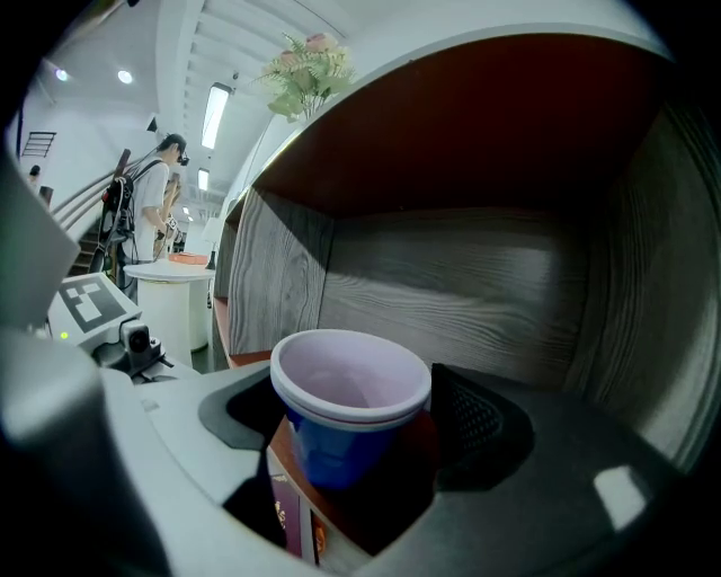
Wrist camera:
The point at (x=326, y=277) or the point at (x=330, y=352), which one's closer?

point at (x=330, y=352)

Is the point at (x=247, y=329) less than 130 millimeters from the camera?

no

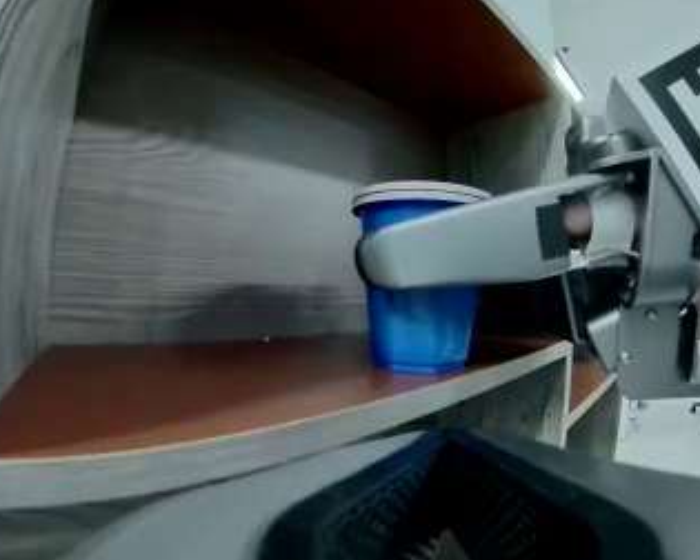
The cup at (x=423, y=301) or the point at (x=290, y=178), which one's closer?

cup at (x=423, y=301)

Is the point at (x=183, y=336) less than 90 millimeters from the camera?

no

